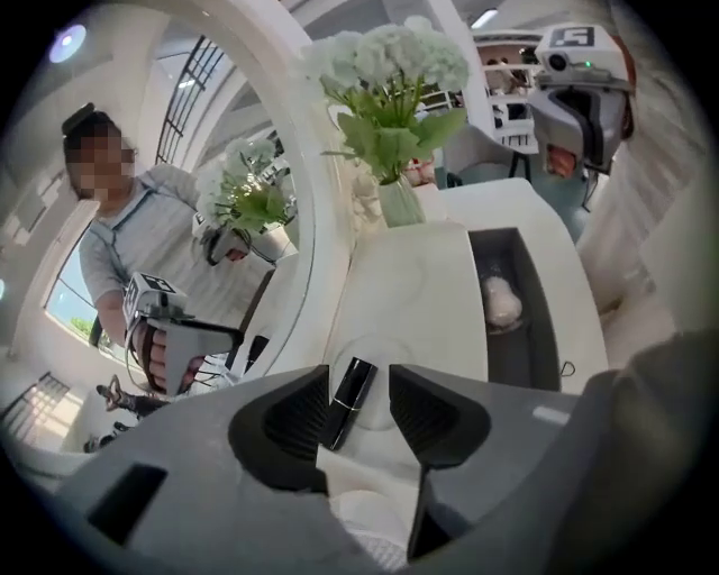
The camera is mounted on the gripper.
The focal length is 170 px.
Give an estimate of the distance between the black lipstick tube @ (346, 405) and the pale puff @ (499, 300).
=> Approx. 7 inches.
What's the z-distance of the pale puff @ (499, 300) from the camera?
=> Approx. 6 inches.
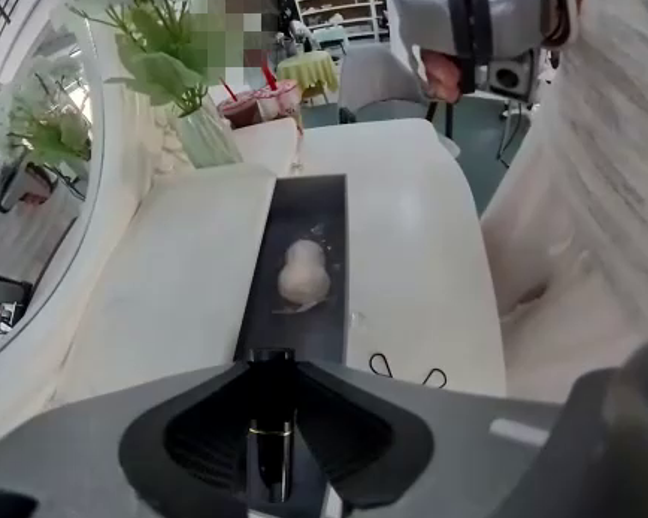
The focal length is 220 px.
Give an estimate of the distance between the point at (481, 257) and the box @ (312, 212).
=> Approx. 10 inches.
What's the z-distance of the pale sponge @ (303, 272) from the camera?
=> Approx. 7 inches.
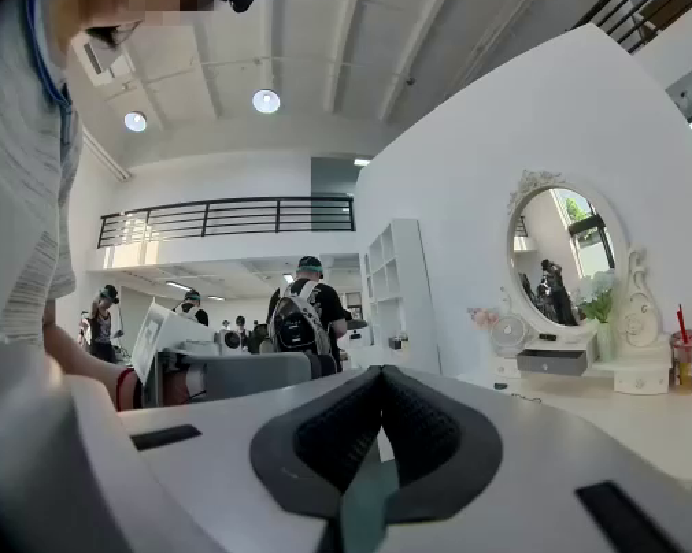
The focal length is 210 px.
Give an estimate of the distance between the point at (540, 325) and the grey box @ (544, 362).
=> Approx. 10 inches.
What's the z-distance of the grey box @ (544, 362) from the camera?
=> Approx. 18 inches.
